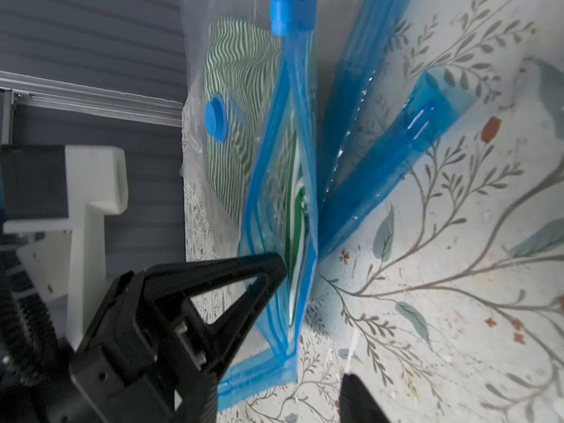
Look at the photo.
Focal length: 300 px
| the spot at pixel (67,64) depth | 62.9 centimetres |
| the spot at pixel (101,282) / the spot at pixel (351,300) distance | 14.9 centimetres |
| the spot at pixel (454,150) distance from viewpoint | 14.2 centimetres |
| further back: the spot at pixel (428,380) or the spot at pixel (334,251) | the spot at pixel (334,251) |
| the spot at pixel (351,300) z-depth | 20.3 centimetres |
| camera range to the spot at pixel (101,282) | 14.8 centimetres |
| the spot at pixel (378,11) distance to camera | 17.4 centimetres |
